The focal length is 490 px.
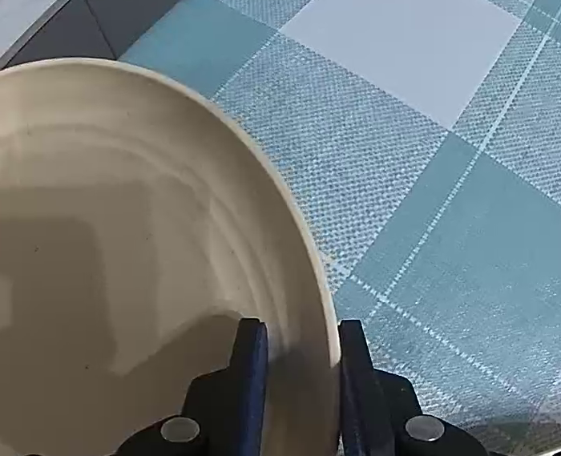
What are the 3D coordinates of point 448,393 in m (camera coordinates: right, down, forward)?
(0.048, 0.048, 0.131)

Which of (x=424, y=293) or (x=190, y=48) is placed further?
(x=190, y=48)

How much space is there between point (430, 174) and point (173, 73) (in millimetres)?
100

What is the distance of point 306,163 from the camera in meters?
0.158

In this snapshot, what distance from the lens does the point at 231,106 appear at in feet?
0.550

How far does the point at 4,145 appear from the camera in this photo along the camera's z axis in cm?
15.4

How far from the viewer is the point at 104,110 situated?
14.8 centimetres

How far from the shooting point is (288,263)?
125 mm

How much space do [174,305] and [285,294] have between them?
35mm

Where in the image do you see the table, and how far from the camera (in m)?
[514,109], 0.161 m

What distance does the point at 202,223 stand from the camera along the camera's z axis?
5.59 inches

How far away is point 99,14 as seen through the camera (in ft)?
1.188

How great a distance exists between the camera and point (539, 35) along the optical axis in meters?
0.172

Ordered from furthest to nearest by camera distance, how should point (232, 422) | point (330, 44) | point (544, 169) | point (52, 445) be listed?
1. point (330, 44)
2. point (544, 169)
3. point (52, 445)
4. point (232, 422)

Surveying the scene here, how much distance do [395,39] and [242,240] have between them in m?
0.100

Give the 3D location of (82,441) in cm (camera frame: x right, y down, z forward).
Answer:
(-5.9, 6.4, 12.9)

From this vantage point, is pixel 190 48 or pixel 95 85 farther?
pixel 190 48
